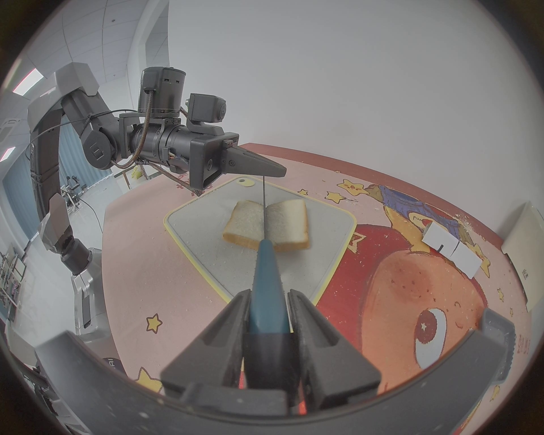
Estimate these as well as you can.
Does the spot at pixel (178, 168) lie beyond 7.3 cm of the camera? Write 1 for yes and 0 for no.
1
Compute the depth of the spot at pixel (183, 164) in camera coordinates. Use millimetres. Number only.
144
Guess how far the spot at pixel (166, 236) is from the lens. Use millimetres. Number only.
189
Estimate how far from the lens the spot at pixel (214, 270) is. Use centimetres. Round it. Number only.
15
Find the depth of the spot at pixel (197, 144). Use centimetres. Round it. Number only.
12
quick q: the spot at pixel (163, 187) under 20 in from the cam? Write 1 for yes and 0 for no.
1
